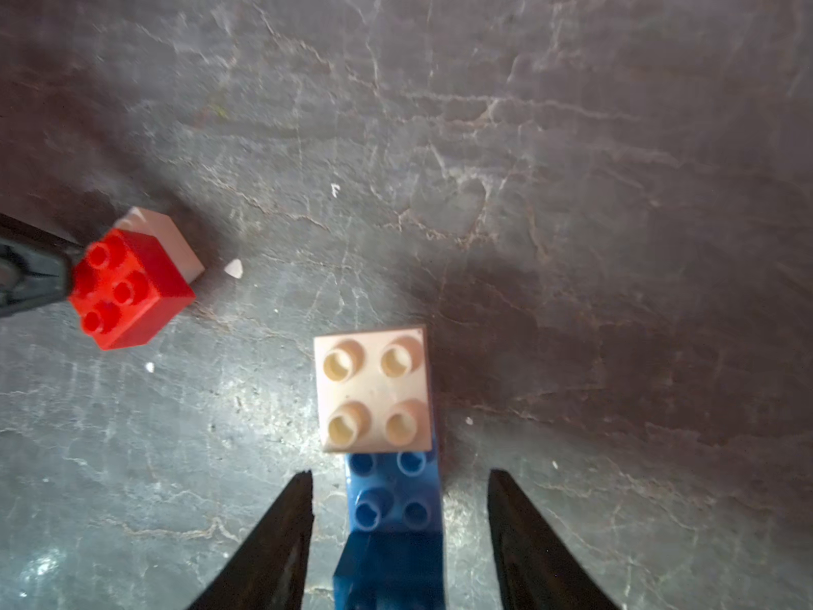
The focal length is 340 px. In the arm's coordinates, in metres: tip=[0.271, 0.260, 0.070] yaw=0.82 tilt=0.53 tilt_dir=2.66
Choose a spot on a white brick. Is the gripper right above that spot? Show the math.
White brick: pixel (372, 389)
Going straight down, the gripper lands at: (404, 472)
Error right in the picture ≈ -0.007 m
Error up in the picture ≈ 0.028 m
Picture right, in the arm's axes = (cos(yaw), sin(yaw)) = (cos(0.82), sin(0.82)) = (0.682, 0.731)
Picture up, in the arm's axes = (-sin(yaw), cos(yaw)) = (-0.731, 0.682)
Move = error right × picture right + error up × picture up = -0.007 × (0.682, 0.731) + 0.028 × (-0.731, 0.682) = (-0.025, 0.014) m
Target = tip + move = (0.271, 0.260) + (-0.025, 0.014) = (0.246, 0.274) m
Distance to move = √((-0.025)² + 0.014²) = 0.029 m
Lined up (within 0.02 m)? 0.029 ≥ 0.02, so no
